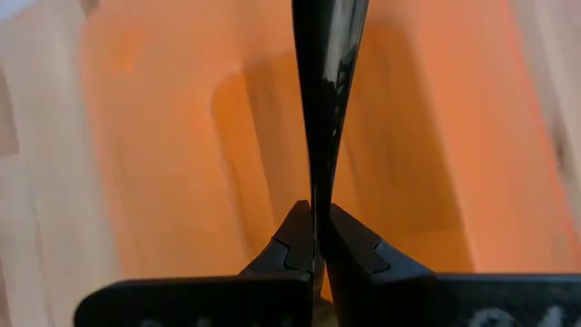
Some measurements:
Q: depth of the surface at [458, 236]
A rough figure will do.
A: 0.13 m
Q: depth of the surface at [241, 260]
A rough figure will do.
A: 0.16 m
Q: depth of the surface at [493, 64]
A rough figure will do.
A: 0.12 m
Q: depth of the surface at [144, 146]
A rough figure will do.
A: 0.18 m
